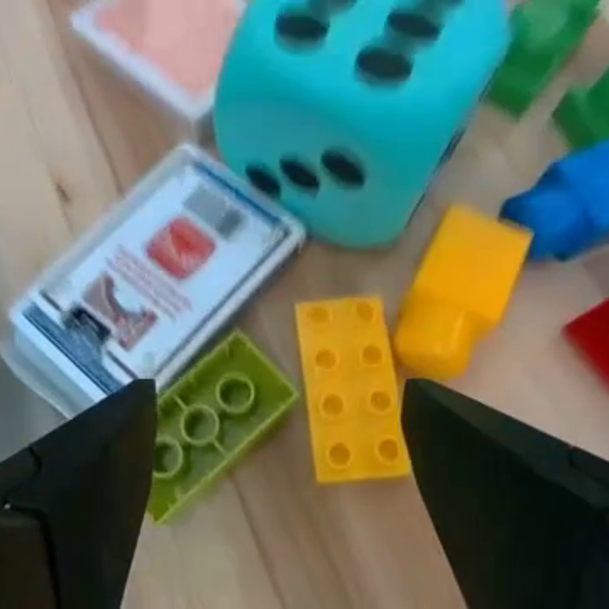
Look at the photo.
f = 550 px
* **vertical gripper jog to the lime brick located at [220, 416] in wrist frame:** 4.3cm down
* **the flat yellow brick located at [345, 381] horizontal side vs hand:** Right
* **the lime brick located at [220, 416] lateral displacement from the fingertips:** 1.6cm left
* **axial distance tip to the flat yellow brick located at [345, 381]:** 7.4cm
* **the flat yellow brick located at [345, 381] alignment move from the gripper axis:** 2.7cm right, 3.3cm down
